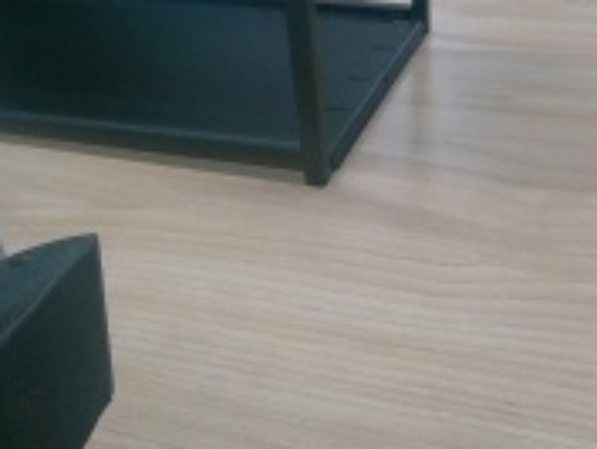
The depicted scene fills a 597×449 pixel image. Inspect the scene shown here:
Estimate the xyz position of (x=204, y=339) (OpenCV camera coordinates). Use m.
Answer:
(-0.037, 0.045, 0.293)

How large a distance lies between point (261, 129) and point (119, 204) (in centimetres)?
8.6

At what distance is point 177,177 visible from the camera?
0.398 metres

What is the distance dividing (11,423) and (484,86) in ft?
1.394

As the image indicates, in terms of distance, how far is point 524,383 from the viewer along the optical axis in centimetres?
25.8

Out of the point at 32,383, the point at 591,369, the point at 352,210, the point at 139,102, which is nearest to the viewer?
the point at 32,383

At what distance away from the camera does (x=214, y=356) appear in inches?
11.21

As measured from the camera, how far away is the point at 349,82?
45.5 centimetres

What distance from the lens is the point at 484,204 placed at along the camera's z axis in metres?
0.351

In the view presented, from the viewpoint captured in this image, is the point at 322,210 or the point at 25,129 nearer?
the point at 322,210

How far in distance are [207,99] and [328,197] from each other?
12.4cm

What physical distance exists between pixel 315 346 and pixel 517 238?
0.350 ft

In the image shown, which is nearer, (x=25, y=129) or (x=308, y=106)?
(x=308, y=106)

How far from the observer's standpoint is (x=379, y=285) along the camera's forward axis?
31.0 cm

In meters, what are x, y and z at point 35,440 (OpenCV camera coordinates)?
(-0.027, 0.022, 0.078)

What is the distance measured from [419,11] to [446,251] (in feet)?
0.890

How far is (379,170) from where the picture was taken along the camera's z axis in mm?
385

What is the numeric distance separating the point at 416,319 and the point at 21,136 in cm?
28.7

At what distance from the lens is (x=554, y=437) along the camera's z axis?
0.238 meters

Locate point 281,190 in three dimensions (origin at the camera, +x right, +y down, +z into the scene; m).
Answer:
(-0.008, -0.017, 0.378)

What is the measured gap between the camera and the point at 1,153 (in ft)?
1.444

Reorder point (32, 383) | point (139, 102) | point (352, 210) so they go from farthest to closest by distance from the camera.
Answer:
point (139, 102)
point (352, 210)
point (32, 383)

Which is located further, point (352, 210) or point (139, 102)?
point (139, 102)
